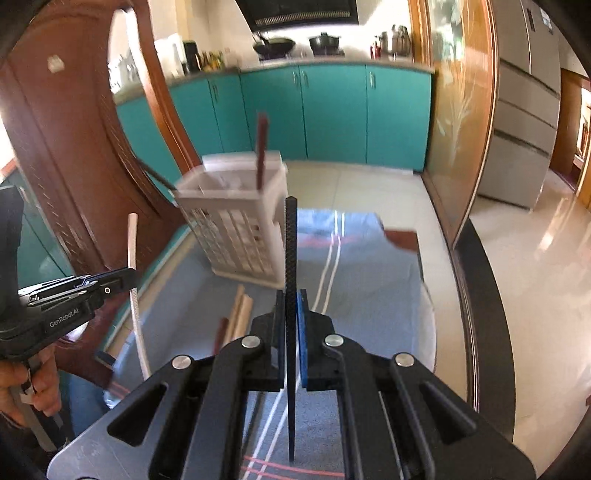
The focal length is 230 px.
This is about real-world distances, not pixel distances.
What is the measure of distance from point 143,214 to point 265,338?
30.3 cm

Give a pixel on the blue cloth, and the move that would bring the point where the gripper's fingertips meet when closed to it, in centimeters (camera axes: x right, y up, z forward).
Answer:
(369,281), offset (10.6, -2.0, 16.9)

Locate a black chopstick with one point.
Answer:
(290, 240)

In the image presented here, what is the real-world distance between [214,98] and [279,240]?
1.22 meters

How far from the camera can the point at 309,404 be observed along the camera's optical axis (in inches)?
7.61

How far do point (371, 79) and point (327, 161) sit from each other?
677 mm

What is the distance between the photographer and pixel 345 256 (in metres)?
0.34

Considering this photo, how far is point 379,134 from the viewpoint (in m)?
1.31

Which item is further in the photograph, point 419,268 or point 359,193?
point 359,193

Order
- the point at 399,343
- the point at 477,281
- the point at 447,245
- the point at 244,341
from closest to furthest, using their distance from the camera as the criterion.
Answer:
the point at 244,341
the point at 399,343
the point at 477,281
the point at 447,245

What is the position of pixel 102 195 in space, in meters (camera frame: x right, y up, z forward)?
(-0.252, 0.059, 0.219)

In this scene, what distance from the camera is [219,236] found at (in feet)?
0.94

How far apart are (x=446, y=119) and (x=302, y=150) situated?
1.00m

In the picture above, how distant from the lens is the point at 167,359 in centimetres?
23.9

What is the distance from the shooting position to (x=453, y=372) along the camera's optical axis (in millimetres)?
504

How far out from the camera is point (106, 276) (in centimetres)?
13.5

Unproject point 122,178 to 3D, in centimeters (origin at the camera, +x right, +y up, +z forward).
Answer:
(-24.2, 8.8, 24.8)

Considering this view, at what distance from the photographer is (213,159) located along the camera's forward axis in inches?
11.80

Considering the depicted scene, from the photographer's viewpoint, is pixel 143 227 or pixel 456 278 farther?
pixel 456 278
